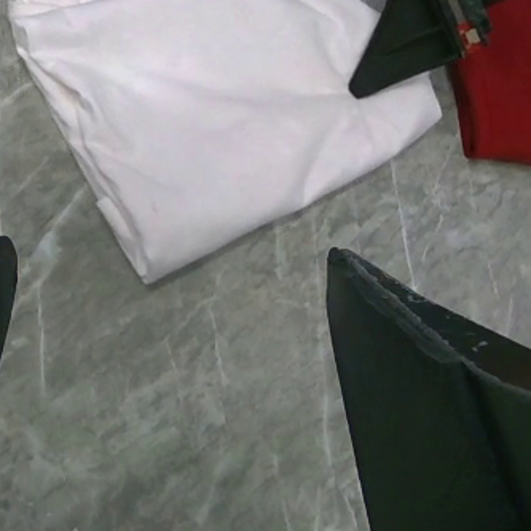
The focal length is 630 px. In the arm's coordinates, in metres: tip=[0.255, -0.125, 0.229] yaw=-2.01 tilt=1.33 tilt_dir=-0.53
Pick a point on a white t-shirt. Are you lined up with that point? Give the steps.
White t-shirt: at (193, 74)
Spot straight below the gripper: (42, 375)
Offset right in the picture ≈ 0.072 m
Offset up in the picture ≈ 0.192 m
Picture right, in the arm's axes = (cos(yaw), sin(yaw)) = (cos(-2.01), sin(-2.01)) = (-0.425, -0.905)
Picture up, in the arm's axes = (-sin(yaw), cos(yaw)) = (0.905, -0.425)
Move = offset right · picture right + offset up · picture up = 0.072 · (-0.425, -0.905) + 0.192 · (0.905, -0.425) = (0.143, -0.147) m
Goal = tip + move = (0.255, -0.125) + (0.143, -0.147) = (0.398, -0.272) m
Length of the move = √(0.143² + (-0.147)²) = 0.205 m
Lined up (within 0.02 m)? 0.205 ≥ 0.02, so no
